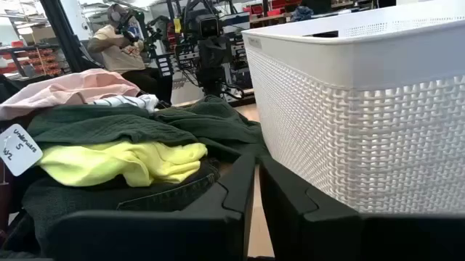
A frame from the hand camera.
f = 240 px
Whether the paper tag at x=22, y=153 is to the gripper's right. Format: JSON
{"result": false}
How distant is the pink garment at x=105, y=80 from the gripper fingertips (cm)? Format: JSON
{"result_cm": 37.8}
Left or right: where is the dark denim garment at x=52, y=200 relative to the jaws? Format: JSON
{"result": "left"}
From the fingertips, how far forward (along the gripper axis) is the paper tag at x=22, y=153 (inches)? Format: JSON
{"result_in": 5.0}
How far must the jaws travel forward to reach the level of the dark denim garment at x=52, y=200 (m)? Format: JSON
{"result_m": 0.106}
